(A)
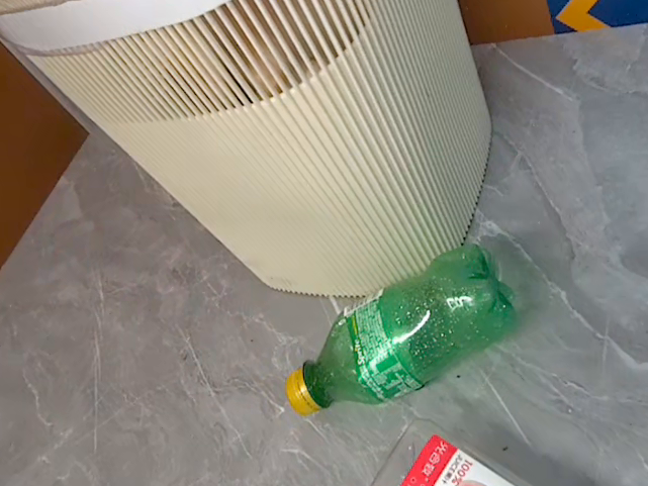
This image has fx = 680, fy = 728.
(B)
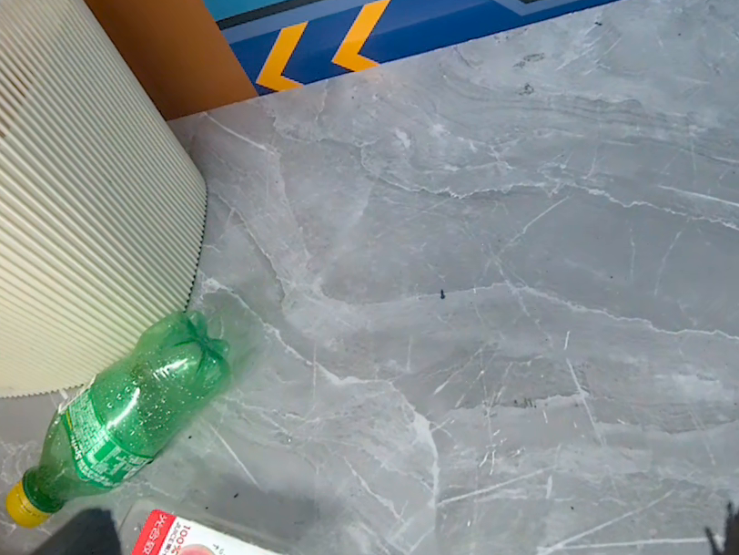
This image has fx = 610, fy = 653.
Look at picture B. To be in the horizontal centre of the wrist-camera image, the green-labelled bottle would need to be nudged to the right.
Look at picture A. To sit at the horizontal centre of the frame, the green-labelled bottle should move left.
